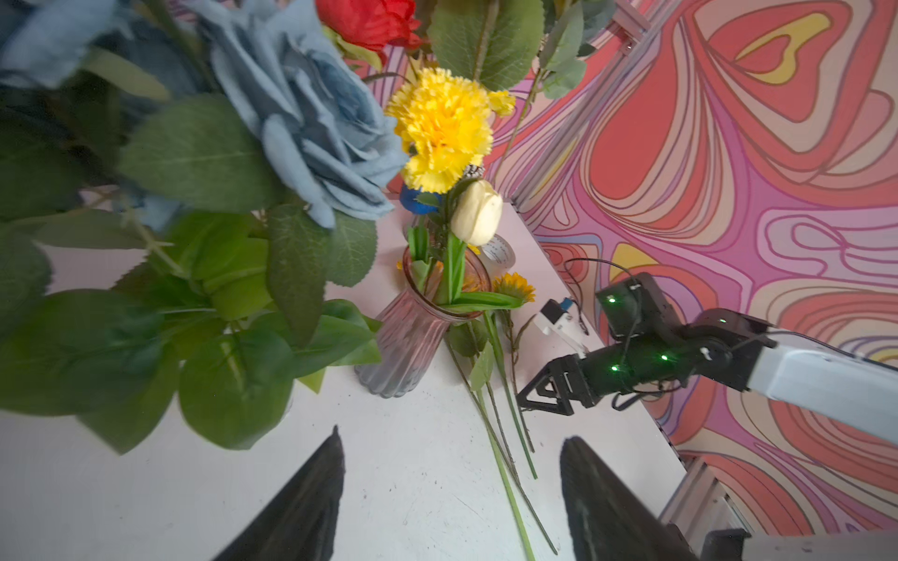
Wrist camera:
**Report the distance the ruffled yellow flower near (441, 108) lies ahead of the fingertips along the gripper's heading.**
approx. 135 millimeters

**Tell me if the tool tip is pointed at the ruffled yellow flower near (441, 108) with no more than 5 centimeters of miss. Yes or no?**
no

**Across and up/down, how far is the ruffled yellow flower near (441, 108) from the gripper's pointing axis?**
left 5 millimeters, up 87 millimeters

